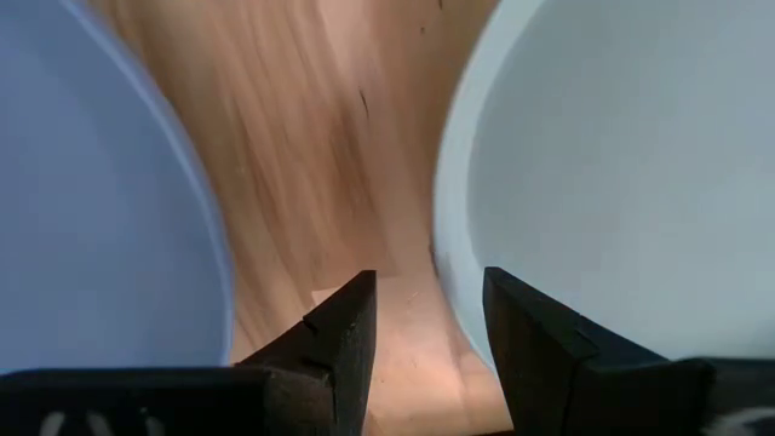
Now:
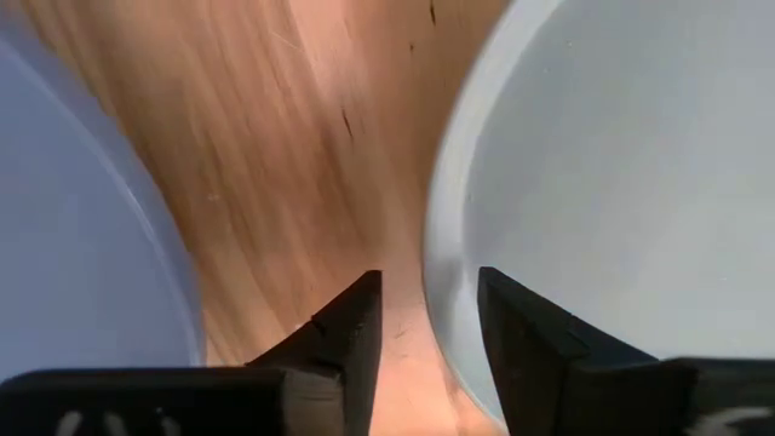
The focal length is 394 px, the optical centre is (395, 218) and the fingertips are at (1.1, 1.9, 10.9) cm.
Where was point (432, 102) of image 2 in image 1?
[440, 80]
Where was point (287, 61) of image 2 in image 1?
[311, 41]
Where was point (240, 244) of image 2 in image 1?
[262, 212]
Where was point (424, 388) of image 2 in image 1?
[430, 352]
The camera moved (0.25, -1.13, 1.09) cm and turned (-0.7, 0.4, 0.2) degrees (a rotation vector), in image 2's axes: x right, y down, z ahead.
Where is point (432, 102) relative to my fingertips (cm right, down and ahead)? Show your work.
In image 1: (440, 80)
Lens distortion: small
With the camera's turn undone = (440, 80) rotated by (0.7, -0.4, -0.2) degrees = (437, 75)
Disparity in y = 75 - 102 = -27 px
Pixels from centre = 75 - 218 = -143 px
Depth = (focal length * move down - pixels from centre * move ahead) / disparity = (394 * (-1.13) - (-143) * 1.09) / (-27) = (-445.22 - (-155.87)) / (-27) = -289.35 / (-27) = 10.7 cm
Right of the camera = (x - centre x) * depth / focal length = (432 - 395) * 10.7 / 394 = 1.0 cm
Down from the camera = (y - centre y) * depth / focal length = (102 - 218) * 10.7 / 394 = -3.2 cm
From the fingertips = (right, down, depth) - fingertips = (1.0, -3.2, 10.7) - (1.1, 1.9, 10.9) = (-0.1, -5.1, -0.2) cm
Between the fingers? no
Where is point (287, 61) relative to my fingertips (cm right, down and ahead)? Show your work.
In image 1: (311, 41)
Lens distortion: small
With the camera's turn undone = (311, 41) rotated by (0.7, -0.4, -0.2) degrees = (307, 35)
Disparity in y = 35 - 61 = -26 px
Pixels from centre = 35 - 218 = -183 px
Depth = (focal length * move down - pixels from centre * move ahead) / disparity = (394 * (-1.13) - (-183) * 1.09) / (-26) = (-445.22 - (-199.47)) / (-26) = -245.75 / (-26) = 9.5 cm
Right of the camera = (x - centre x) * depth / focal length = (287 - 395) * 9.5 / 394 = -2.6 cm
Down from the camera = (y - centre y) * depth / focal length = (61 - 218) * 9.5 / 394 = -3.8 cm
From the fingertips = (right, down, depth) - fingertips = (-2.6, -3.8, 9.5) - (1.1, 1.9, 10.9) = (-3.7, -5.7, -1.4) cm
Between the fingers? no
